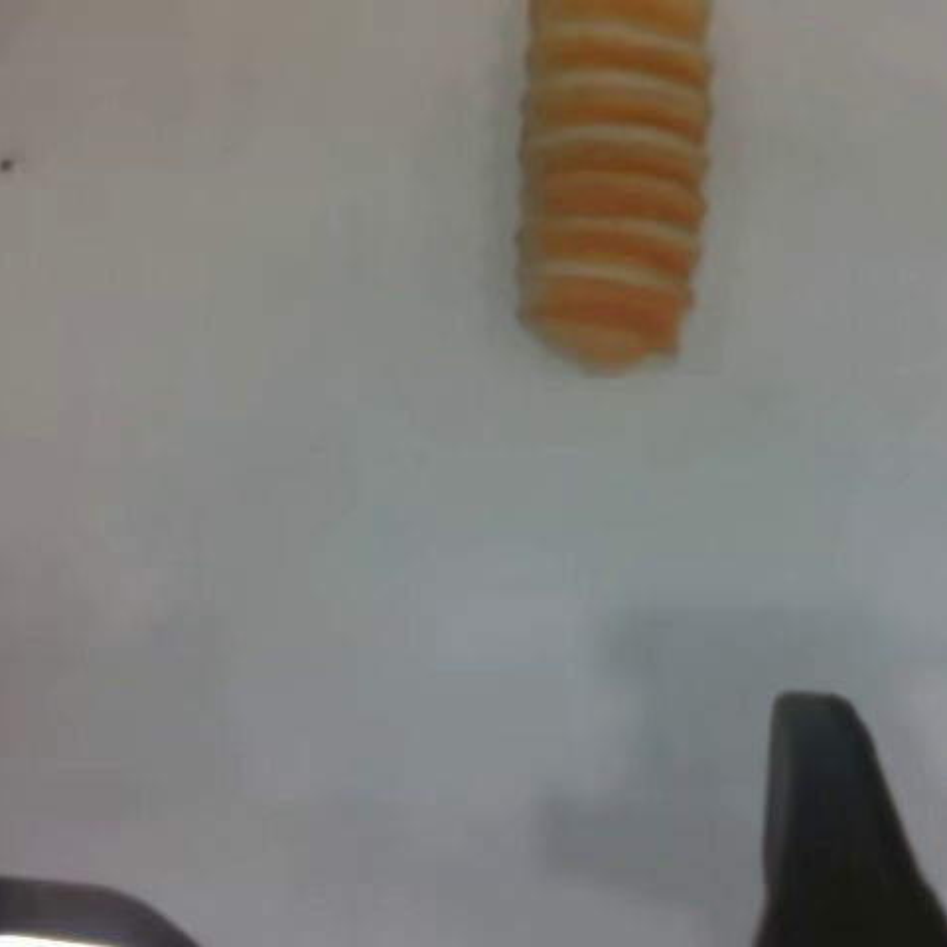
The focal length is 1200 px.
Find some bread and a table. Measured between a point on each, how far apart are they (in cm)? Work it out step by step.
Bread: pixel (614, 186), depth ≈ 38.4 cm
Table: pixel (227, 494), depth ≈ 41.1 cm
Difference across the image ≈ 16.4 cm
Depth difference = 41.1 - 38.4 = 2.7 cm
Total distance = √(difference across the image² + depth difference²) = √(16.4² + 2.7²) = 16.6 cm
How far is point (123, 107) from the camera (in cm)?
43.0
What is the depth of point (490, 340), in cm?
42.0
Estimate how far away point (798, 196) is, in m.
0.429
